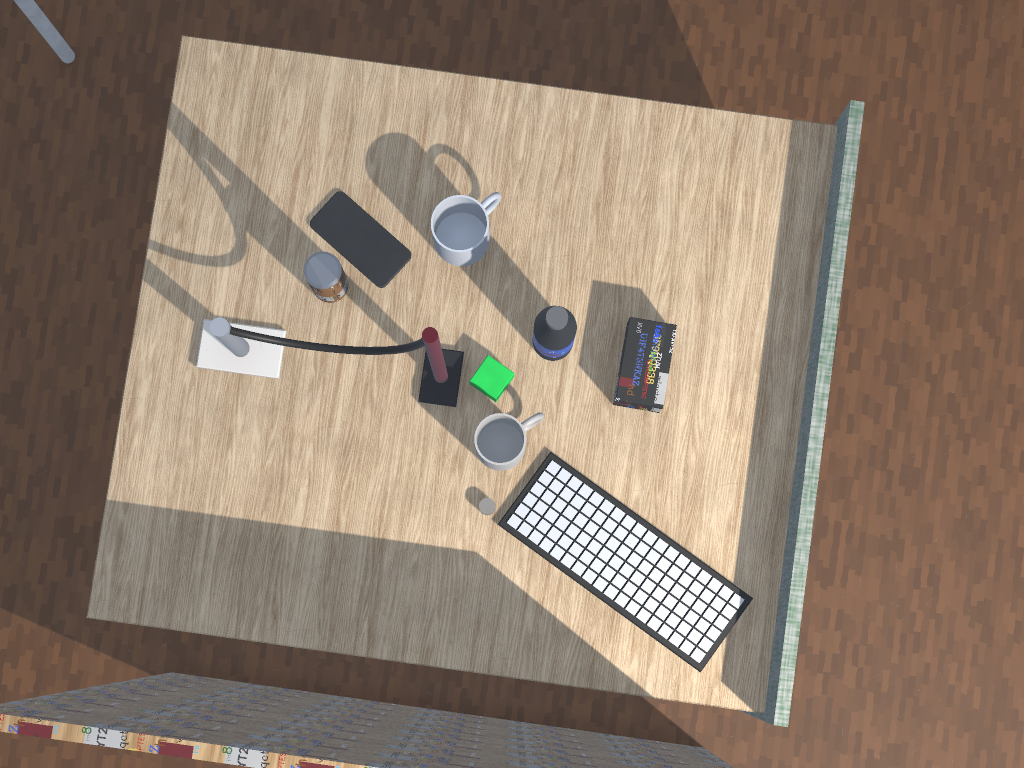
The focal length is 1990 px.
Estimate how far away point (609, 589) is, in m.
2.843
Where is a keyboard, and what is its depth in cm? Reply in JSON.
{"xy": [625, 561], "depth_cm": 285.0}
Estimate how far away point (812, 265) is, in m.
2.914
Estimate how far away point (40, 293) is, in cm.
382.0
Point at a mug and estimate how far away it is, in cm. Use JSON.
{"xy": [503, 440], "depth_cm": 287.9}
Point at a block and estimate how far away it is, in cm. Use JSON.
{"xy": [492, 378], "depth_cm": 284.7}
